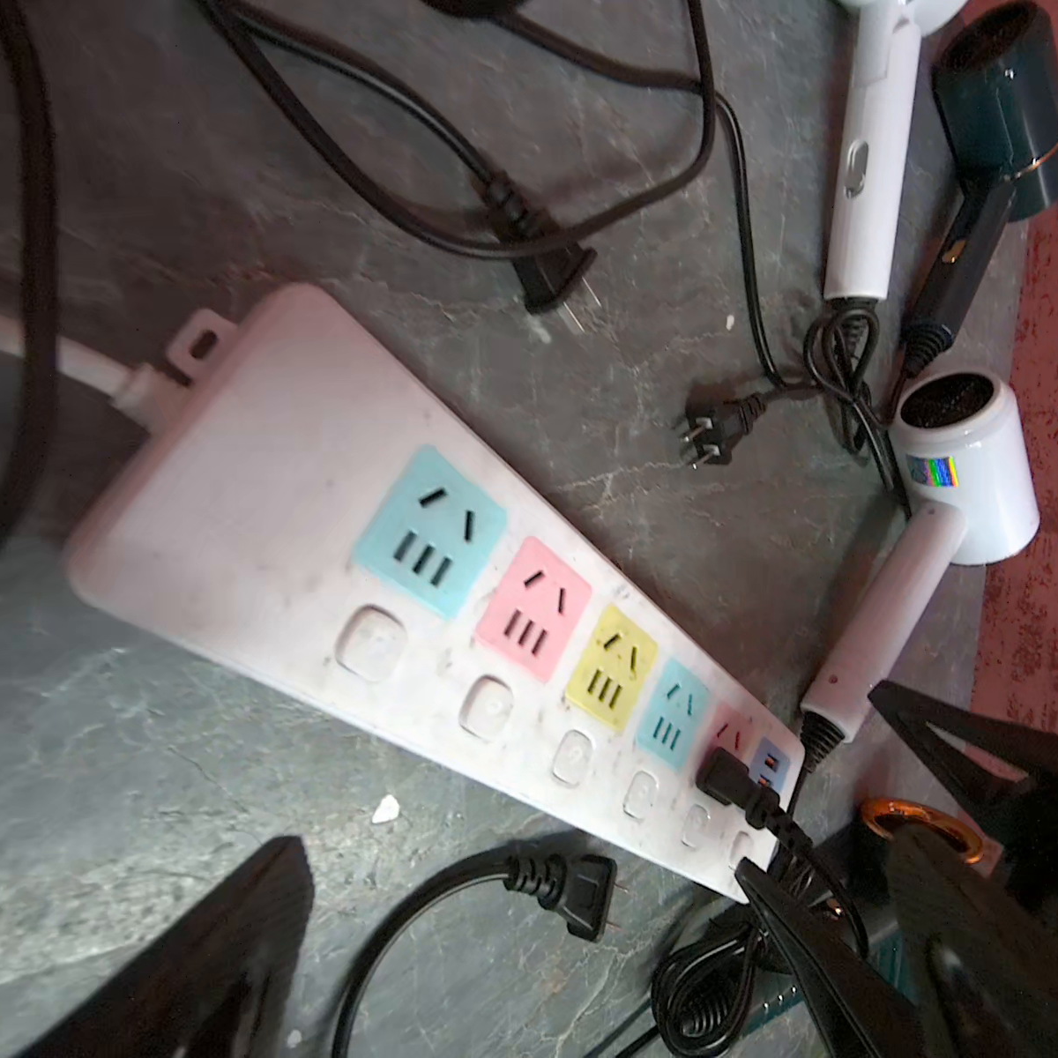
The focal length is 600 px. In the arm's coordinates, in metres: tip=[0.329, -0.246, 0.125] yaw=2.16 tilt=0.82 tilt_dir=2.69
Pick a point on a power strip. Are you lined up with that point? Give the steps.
Power strip: pixel (314, 534)
Where the gripper would land if lowered straight down: (384, 709)
Gap right in the image ≈ -0.015 m
Gap up in the image ≈ 0.045 m
Image right, in the arm's axes = (cos(yaw), sin(yaw)) = (cos(2.16), sin(2.16)) = (-0.556, 0.831)
Image up, in the arm's axes = (-sin(yaw), cos(yaw)) = (-0.831, -0.556)
Move = gap right * image right + gap up * image up = -0.015 * (-0.556, 0.831) + 0.045 * (-0.831, -0.556) = (-0.029, -0.037) m
New position = tip + move = (0.329, -0.246) + (-0.029, -0.037) = (0.300, -0.283) m
Distance to move = sqrt((-0.029)^2 + (-0.037)^2) = 0.047 m
Lined up (within 0.02 m)? 0.047 >= 0.02, so no
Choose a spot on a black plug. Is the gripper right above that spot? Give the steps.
Black plug: pixel (572, 883)
Where the gripper would land if lowered straight down: (384, 709)
Gap right in the image ≈ 0.079 m
Gap up in the image ≈ -0.091 m
Image right, in the arm's axes = (cos(yaw), sin(yaw)) = (cos(2.16), sin(2.16)) = (-0.556, 0.831)
Image up, in the arm's axes = (-sin(yaw), cos(yaw)) = (-0.831, -0.556)
Move = gap right * image right + gap up * image up = 0.079 * (-0.556, 0.831) + (-0.091) * (-0.831, -0.556) = (0.032, 0.116) m
New position = tip + move = (0.329, -0.246) + (0.032, 0.116) = (0.361, -0.130) m
Distance to move = sqrt(0.032^2 + 0.116^2) = 0.120 m
Lined up (within 0.02 m)? 0.120 >= 0.02, so no
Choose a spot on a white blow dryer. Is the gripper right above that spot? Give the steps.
White blow dryer: pixel (954, 431)
Where the gripper would land if lowered straight down: (384, 709)
Gap right in the image ≈ 0.347 m
Gap up in the image ≈ 0.078 m
Image right, in the arm's axes = (cos(yaw), sin(yaw)) = (cos(2.16), sin(2.16)) = (-0.556, 0.831)
Image up, in the arm's axes = (-sin(yaw), cos(yaw)) = (-0.831, -0.556)
Move = gap right * image right + gap up * image up = 0.347 * (-0.556, 0.831) + 0.078 * (-0.831, -0.556) = (-0.258, 0.245) m
New position = tip + move = (0.329, -0.246) + (-0.258, 0.245) = (0.071, -0.001) m
Distance to move = sqrt((-0.258)^2 + 0.245^2) = 0.356 m
Lined up (within 0.02 m)? 0.356 >= 0.02, so no
